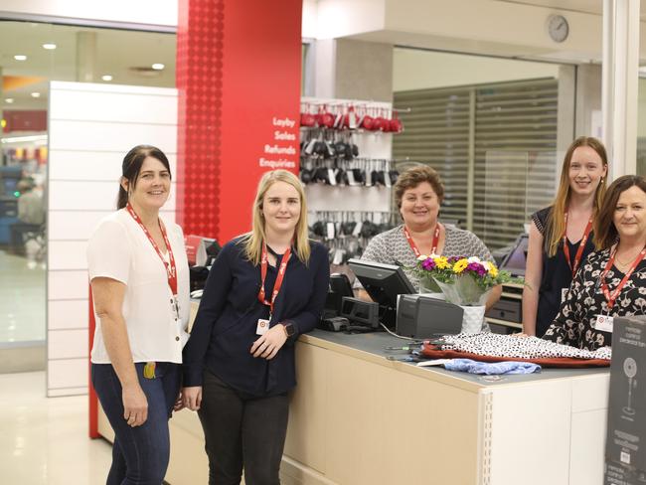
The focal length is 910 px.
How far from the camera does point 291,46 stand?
819 centimetres

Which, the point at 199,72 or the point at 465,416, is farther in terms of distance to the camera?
the point at 199,72

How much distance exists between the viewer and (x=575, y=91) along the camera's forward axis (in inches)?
437

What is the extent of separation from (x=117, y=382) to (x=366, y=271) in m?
1.33

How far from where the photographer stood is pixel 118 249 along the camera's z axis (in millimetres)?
3174

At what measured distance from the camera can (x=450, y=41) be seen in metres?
9.50

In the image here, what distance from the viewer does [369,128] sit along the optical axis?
8891mm

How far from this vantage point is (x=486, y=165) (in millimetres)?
10406

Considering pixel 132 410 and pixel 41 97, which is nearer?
pixel 132 410

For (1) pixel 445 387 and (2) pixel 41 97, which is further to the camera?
(2) pixel 41 97

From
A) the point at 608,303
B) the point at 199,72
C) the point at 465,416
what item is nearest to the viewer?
the point at 465,416

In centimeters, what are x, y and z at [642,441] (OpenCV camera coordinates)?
(106, 66, 302)

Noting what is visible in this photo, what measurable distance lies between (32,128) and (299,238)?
5177mm

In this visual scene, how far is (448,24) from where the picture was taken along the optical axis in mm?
9078

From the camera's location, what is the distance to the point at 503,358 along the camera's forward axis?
3.21 m

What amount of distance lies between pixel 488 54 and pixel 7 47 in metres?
5.28

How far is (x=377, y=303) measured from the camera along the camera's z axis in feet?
13.3

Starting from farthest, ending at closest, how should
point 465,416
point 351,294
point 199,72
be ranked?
1. point 199,72
2. point 351,294
3. point 465,416

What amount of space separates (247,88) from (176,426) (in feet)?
12.8

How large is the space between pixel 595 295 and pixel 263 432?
1.41 metres

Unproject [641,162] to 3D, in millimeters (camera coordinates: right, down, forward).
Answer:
(1795, -451, 5121)

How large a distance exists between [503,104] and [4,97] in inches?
235

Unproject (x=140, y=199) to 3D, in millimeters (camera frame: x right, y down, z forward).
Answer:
(-663, -157, 3305)
